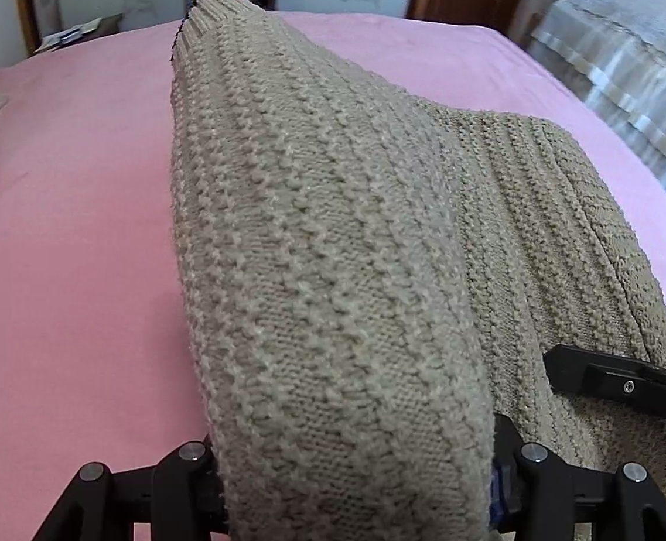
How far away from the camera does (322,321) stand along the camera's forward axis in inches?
2.58

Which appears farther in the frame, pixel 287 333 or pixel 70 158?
pixel 70 158

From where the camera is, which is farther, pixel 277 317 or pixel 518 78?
pixel 518 78

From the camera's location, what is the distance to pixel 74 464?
228 millimetres

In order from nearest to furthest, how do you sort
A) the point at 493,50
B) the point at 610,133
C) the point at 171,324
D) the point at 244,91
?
the point at 244,91, the point at 171,324, the point at 610,133, the point at 493,50

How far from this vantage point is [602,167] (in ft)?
1.945

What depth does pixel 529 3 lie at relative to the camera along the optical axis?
1904 millimetres

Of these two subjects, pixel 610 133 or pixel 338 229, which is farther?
pixel 610 133

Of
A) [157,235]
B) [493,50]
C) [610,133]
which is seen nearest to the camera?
[157,235]

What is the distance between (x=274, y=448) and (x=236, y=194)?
0.055 meters

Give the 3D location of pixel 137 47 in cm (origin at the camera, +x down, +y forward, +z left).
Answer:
(-63.0, 75.9, 55.6)

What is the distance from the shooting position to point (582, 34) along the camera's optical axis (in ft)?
3.632

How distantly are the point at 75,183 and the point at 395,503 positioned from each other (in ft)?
1.878

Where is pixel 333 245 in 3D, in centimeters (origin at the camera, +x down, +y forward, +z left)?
(-0.5, 7.2, 0.0)

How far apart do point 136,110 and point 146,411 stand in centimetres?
54.0

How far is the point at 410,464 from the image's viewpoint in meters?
0.056

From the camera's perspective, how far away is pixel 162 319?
325 mm

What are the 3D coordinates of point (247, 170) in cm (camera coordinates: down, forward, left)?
(-2.4, 8.1, 2.0)

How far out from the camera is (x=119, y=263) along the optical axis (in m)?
0.357

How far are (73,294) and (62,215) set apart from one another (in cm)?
14.8

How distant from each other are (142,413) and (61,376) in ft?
0.347

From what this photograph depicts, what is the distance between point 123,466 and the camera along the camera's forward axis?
9.38 inches

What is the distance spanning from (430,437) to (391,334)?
2.1 centimetres
